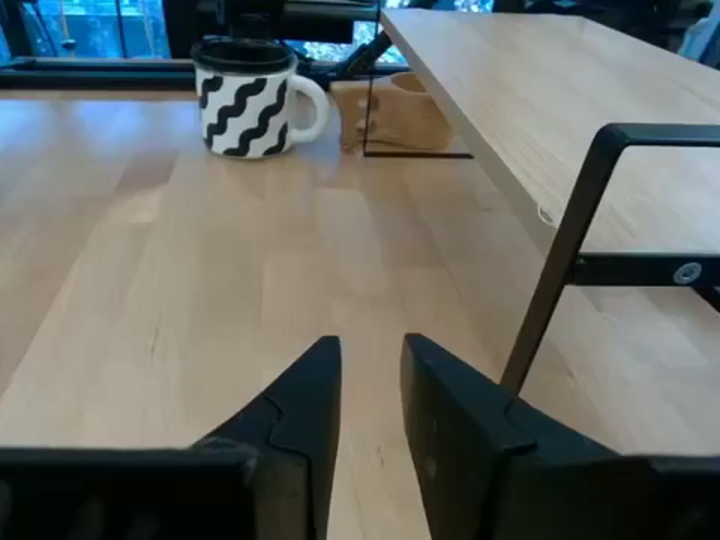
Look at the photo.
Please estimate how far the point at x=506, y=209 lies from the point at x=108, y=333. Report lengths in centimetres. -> approximately 36.3 cm
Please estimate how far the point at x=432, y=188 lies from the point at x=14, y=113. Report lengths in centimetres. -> approximately 53.8 cm
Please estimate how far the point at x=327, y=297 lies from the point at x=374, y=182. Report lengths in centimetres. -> approximately 19.3 cm
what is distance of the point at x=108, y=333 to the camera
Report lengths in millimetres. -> approximately 298 mm
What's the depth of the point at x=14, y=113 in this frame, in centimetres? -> approximately 59.1 cm
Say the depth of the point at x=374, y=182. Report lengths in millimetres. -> approximately 502 mm
